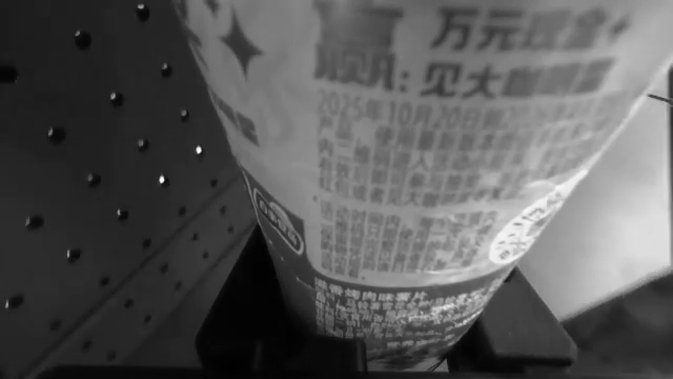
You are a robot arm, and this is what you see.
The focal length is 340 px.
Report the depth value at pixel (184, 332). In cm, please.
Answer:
Looks like 22.3 cm.
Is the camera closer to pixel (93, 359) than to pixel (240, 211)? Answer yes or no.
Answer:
yes
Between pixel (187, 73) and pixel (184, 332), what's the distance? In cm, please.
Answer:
Close to 16.2 cm.
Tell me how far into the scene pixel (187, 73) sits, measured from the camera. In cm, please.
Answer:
That's 15.8 cm.
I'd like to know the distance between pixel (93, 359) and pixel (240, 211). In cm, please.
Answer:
Somewhere around 11.5 cm.
